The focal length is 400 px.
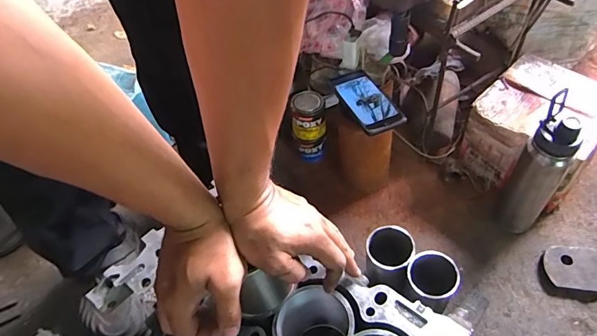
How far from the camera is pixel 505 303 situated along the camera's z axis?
0.660 m

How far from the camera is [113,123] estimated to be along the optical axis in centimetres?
27.3

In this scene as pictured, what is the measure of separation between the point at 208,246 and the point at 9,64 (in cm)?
18.0

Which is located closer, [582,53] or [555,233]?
[555,233]

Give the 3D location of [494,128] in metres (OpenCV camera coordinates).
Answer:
(0.367, -0.074, 0.724)

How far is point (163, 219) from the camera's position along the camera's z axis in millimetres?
324

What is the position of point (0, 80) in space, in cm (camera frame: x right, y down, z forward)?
(-14.3, -4.1, 21.8)

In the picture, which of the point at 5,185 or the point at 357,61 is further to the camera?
the point at 357,61

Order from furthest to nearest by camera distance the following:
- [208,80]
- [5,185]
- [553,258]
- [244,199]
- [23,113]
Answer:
[553,258] → [5,185] → [244,199] → [208,80] → [23,113]

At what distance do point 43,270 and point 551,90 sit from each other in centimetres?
103.4

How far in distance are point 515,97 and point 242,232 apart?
25.53 inches

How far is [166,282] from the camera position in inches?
13.74

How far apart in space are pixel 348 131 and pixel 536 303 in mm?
454

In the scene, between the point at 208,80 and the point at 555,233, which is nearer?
the point at 208,80

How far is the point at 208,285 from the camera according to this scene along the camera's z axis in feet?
1.114

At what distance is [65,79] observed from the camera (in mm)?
247

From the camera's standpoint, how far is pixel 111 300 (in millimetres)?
486

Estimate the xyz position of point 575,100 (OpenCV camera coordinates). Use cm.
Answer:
(52.1, -12.8, 71.6)

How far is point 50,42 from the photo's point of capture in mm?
244

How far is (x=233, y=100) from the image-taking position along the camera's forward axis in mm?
280

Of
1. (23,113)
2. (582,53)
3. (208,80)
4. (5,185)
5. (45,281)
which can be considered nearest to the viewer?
(23,113)

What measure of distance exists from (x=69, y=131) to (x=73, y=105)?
1.5 cm

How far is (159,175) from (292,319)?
0.276 metres
